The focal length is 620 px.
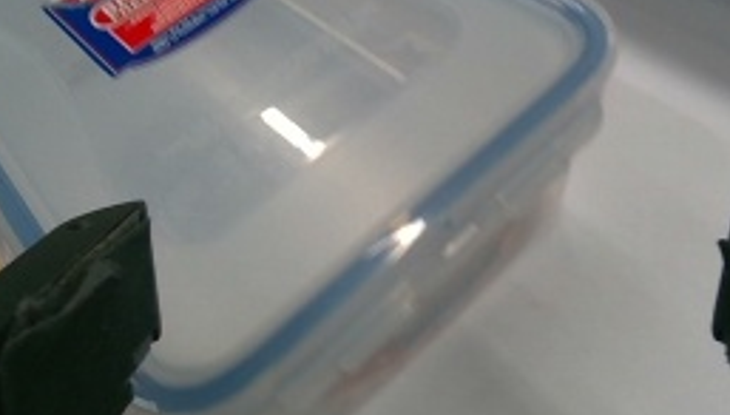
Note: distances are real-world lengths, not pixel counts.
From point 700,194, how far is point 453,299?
8.0 cm

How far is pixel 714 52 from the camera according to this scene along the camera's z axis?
205 millimetres

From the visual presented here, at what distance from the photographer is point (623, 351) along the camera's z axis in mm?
160

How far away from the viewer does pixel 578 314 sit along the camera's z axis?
0.167 meters

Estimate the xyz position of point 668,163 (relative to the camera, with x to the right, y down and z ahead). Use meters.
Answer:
(0.093, -0.014, 0.186)

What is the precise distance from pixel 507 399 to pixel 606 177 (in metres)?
0.075

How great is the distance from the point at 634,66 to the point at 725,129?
0.037 metres

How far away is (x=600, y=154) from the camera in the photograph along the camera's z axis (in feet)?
0.630

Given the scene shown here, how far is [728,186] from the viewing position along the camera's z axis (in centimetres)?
17.8

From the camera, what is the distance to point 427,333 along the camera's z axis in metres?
0.172

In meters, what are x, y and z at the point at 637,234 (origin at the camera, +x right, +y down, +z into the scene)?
(0.079, 0.008, 0.176)

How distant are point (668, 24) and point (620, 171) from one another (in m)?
0.068

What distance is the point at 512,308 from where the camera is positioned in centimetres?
17.1

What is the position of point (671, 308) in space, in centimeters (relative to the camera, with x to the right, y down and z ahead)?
(8.2, 2.7, 16.3)

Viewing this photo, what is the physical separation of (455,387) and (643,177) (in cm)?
8.6

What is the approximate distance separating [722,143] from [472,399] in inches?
4.36

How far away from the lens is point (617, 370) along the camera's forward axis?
0.515 ft

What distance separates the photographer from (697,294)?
0.537 ft
